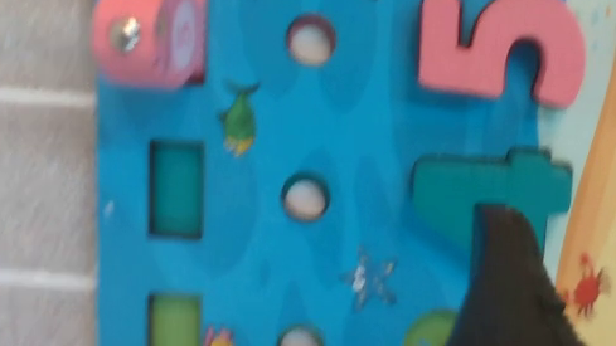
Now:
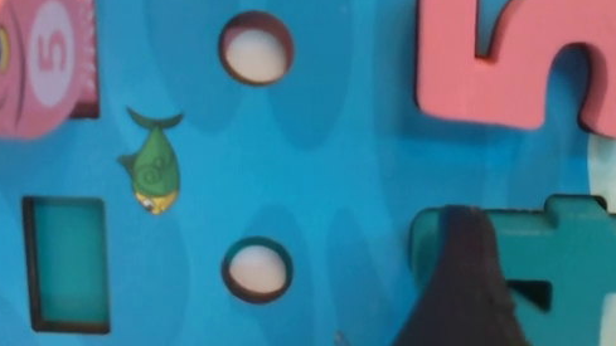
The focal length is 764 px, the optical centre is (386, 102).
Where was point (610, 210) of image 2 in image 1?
[553, 159]
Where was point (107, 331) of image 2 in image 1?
[199, 237]
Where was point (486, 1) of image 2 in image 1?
[467, 8]
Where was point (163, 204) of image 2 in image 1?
[243, 147]
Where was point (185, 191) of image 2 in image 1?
[259, 138]
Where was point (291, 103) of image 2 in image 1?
[333, 77]
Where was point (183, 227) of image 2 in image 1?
[256, 162]
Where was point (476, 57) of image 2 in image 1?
[459, 46]
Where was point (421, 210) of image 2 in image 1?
[420, 156]
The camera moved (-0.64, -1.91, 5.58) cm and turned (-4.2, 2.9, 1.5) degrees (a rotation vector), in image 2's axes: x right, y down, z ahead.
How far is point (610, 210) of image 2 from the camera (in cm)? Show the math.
Same point in image 1: (553, 159)
Lens distortion: small
Without the rotation = (553, 159) rotated by (4.2, -2.9, -1.5) degrees = (513, 99)
Parallax in y = 99 − 210 = -111 px
Pixels from centre = 99 − 102 = -3 px
Depth = (focal length × move down − pixels from centre × move ahead) ÷ parallax = (764 × (-1.91) − (-3) × 5.58) ÷ (-111) = (-1459.24 − (-16.74)) ÷ (-111) = -1442.5 ÷ (-111) = 13.0 cm
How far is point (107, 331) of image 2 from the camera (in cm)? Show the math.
Same point in image 1: (199, 237)
Lens distortion: small
Without the rotation = (199, 237) rotated by (4.2, -2.9, -1.5) degrees = (163, 187)
Parallax in y = 187 − 331 = -144 px
Pixels from centre = 187 − 102 = 85 px
Depth = (focal length × move down − pixels from centre × move ahead) ÷ parallax = (764 × (-1.91) − 85 × 5.58) ÷ (-144) = (-1459.24 − 474.3) ÷ (-144) = -1933.54 ÷ (-144) = 13.4 cm
